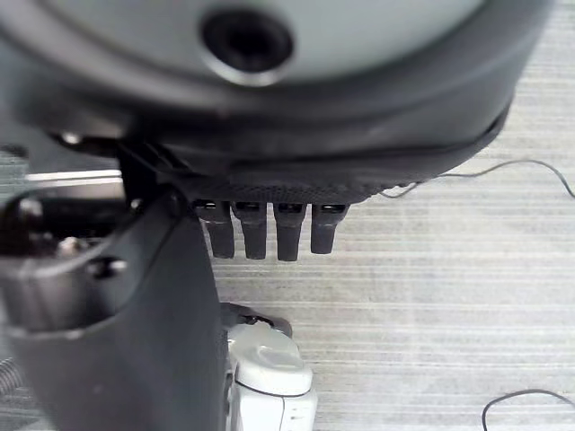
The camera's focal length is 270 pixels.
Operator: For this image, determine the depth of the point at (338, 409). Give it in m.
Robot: 0.55
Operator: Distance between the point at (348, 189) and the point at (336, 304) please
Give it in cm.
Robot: 54
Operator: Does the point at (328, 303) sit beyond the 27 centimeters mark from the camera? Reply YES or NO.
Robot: YES
